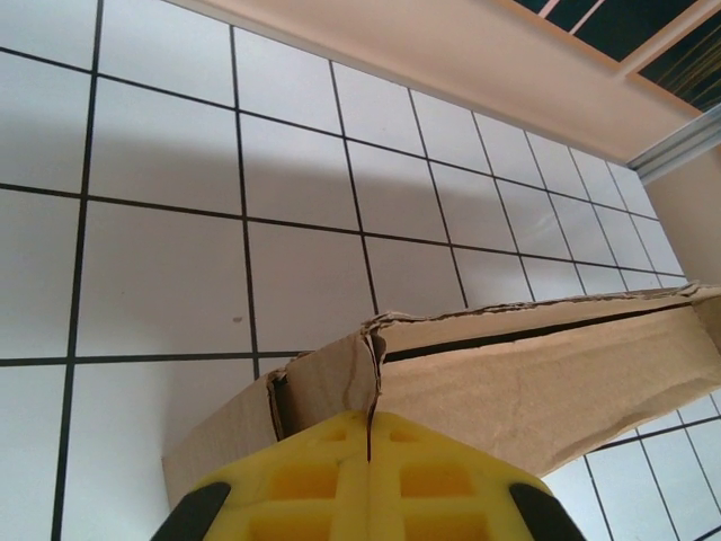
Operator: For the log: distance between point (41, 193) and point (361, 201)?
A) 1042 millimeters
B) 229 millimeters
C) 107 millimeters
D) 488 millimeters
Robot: B
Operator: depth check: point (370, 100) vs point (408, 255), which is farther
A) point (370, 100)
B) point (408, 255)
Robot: A
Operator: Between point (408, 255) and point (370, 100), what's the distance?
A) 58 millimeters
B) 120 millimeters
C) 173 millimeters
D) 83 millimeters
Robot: C
